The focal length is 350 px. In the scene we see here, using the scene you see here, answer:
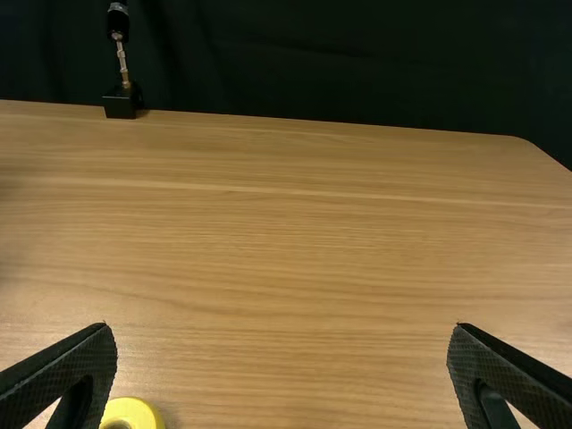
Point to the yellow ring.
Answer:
[130,414]

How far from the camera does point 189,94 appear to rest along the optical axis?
0.694 meters

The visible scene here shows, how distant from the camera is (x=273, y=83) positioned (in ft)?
2.197

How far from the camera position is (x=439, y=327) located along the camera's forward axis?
27.6 cm

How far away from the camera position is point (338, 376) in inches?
9.32

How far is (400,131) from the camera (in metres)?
0.596

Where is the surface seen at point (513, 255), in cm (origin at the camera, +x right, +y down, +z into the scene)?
(24.1, 4.0, 35.5)

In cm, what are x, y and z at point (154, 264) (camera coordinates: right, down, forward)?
(-11.2, 4.3, 30.8)

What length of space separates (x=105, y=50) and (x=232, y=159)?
1.302 ft

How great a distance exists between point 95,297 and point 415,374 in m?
0.249

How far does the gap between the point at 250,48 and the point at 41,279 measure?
52.7 centimetres

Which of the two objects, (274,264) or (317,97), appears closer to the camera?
(274,264)

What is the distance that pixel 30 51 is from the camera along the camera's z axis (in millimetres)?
659

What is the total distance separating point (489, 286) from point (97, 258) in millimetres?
356

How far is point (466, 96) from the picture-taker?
652 mm

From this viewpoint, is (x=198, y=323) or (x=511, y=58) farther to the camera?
(x=511, y=58)

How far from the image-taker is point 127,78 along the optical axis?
566 mm

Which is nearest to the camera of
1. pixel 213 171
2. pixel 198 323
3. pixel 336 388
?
pixel 336 388
